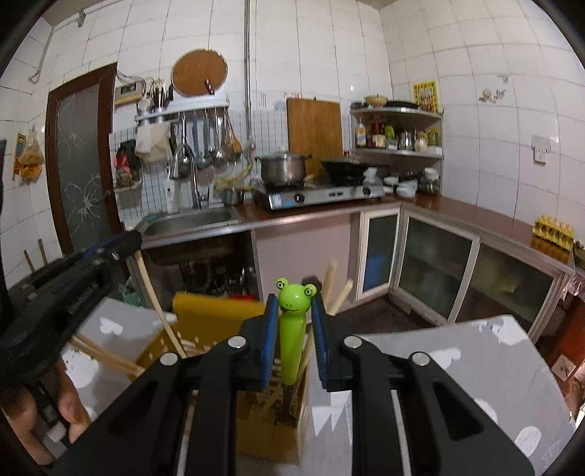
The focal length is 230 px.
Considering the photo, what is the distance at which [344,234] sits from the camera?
4.041ft

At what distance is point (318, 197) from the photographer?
1101mm

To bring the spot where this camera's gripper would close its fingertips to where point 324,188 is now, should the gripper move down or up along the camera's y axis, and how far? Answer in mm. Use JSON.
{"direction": "up", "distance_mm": 302}

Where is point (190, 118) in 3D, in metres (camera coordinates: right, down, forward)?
(-0.621, -0.733, 1.115)

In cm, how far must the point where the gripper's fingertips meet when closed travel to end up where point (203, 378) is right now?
7.8

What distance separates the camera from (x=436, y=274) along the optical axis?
1118 millimetres

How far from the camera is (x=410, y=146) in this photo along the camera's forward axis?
140.4cm

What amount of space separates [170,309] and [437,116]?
7.464 feet

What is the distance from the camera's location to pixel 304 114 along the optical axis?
1413 millimetres

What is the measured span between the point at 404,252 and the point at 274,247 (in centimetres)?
84.3

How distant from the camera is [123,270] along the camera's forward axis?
129.3 centimetres

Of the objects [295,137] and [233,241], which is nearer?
[233,241]

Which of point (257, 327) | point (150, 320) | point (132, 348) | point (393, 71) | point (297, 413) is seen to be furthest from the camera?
point (393, 71)

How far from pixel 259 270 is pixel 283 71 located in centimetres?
134.9

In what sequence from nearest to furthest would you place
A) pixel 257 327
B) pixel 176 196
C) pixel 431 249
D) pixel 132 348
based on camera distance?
1. pixel 257 327
2. pixel 132 348
3. pixel 431 249
4. pixel 176 196

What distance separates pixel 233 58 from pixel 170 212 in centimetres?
111.4

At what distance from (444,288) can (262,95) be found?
1.660 m

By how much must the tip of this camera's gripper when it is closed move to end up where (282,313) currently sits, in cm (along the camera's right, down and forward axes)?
(-0.7, 0.2, -1.3)

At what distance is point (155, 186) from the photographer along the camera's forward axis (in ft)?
3.979

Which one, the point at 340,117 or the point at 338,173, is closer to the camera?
the point at 338,173

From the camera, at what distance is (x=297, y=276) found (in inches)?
46.79

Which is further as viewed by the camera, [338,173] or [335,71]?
[335,71]

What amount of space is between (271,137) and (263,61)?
0.582 m

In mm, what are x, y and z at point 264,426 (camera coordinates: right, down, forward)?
(-19, 121, 109)

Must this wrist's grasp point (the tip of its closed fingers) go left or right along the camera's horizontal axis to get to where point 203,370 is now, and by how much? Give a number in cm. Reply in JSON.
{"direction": "left", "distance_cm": 3.1}

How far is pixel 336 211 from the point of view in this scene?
3.547 ft

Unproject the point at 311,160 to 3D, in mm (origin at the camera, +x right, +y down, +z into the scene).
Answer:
(123, -538, 1461)
